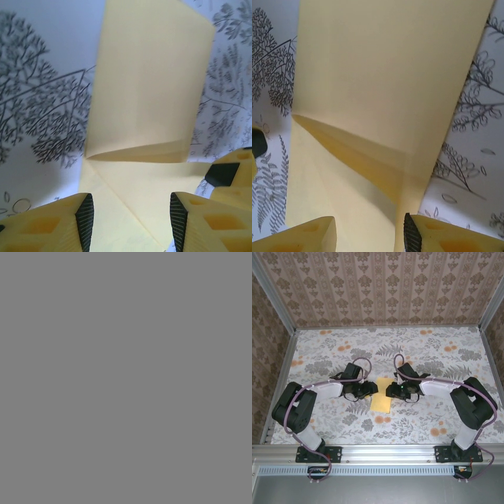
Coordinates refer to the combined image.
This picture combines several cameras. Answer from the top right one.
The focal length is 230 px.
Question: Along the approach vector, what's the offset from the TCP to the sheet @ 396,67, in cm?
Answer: 3.5 centimetres ahead.

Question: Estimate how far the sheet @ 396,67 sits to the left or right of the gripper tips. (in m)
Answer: My estimate is 0.011 metres to the right.

